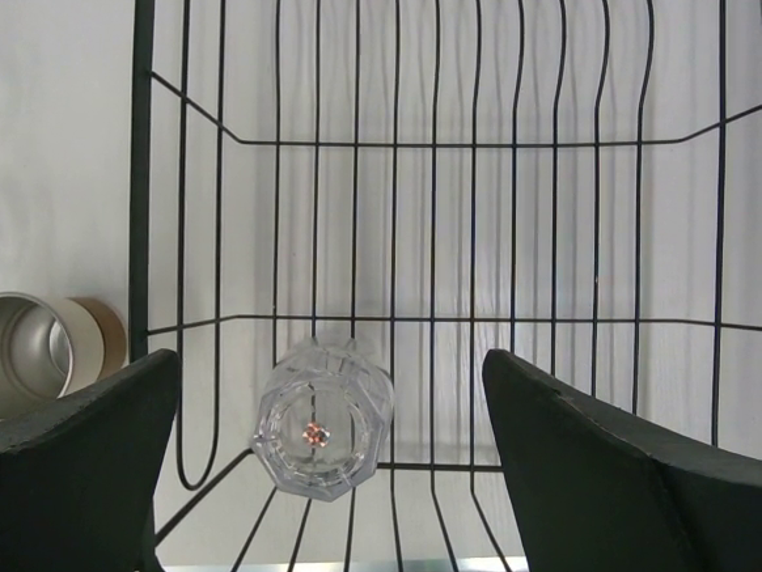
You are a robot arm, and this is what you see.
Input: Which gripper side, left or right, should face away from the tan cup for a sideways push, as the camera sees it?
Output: Right.
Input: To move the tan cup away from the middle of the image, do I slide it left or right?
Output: Left.
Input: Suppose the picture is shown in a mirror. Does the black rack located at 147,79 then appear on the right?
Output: Yes.
